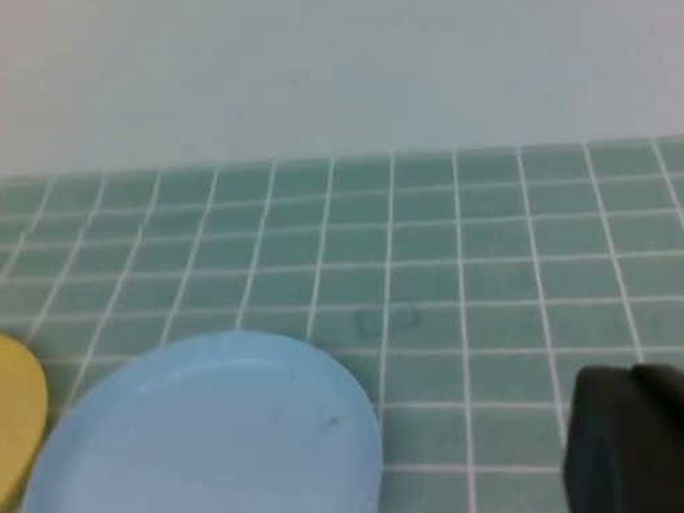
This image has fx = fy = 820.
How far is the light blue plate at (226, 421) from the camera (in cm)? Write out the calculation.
Physical span ≈ 18.4 cm
Opposite edges: (61, 422), (377, 422)
Span in the image = 377 − 61 = 316 px
Distance from the camera = focal length × physical span / span in the image = 820 × 18.4 / 316 = 47.7 cm
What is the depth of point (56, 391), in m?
0.521
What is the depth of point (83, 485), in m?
0.459
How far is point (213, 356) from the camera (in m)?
0.514
